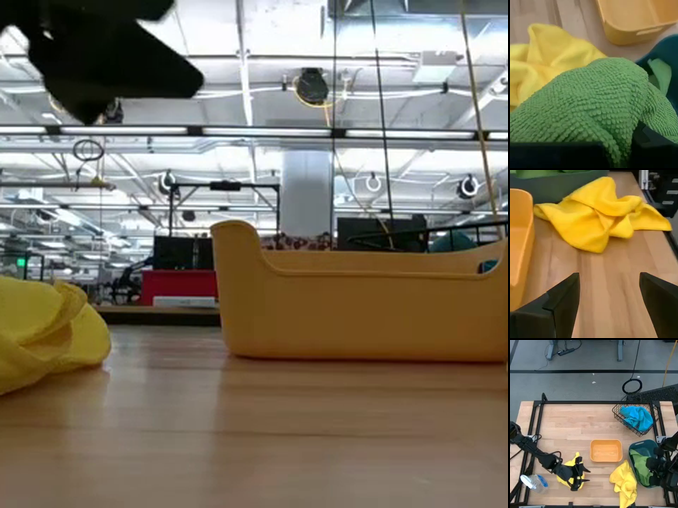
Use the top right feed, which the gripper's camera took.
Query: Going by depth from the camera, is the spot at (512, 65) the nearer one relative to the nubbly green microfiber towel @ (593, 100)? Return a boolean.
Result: false
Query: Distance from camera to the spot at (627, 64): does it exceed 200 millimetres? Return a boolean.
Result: false
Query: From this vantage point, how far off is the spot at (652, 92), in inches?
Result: Approximately 4.0 inches.
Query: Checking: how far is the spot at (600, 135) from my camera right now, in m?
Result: Close to 0.061 metres.
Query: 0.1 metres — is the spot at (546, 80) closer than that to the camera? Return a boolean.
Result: false
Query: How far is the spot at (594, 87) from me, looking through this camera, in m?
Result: It's roughly 0.075 metres from the lens.
